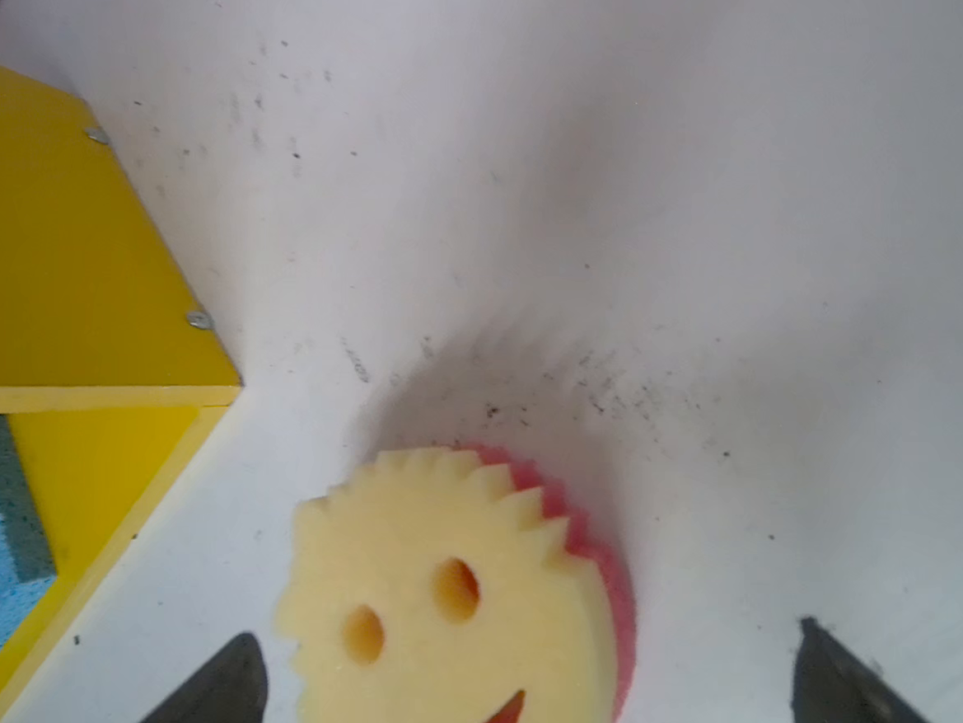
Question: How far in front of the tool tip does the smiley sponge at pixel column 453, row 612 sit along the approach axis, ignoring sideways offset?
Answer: Roughly 4.1 centimetres ahead of the tips.

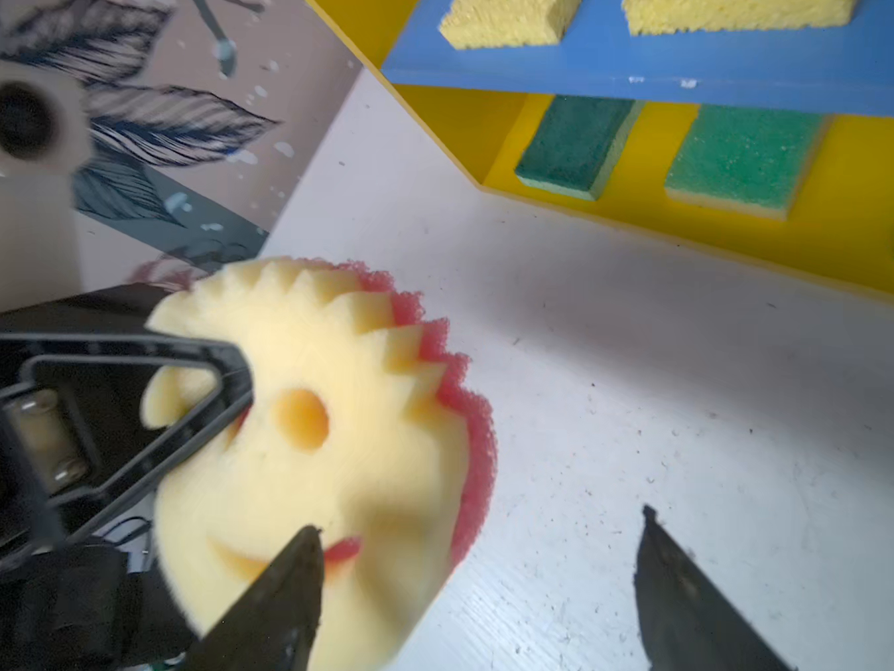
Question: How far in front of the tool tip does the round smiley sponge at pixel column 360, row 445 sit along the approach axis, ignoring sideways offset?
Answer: Roughly 1.2 centimetres ahead of the tips.

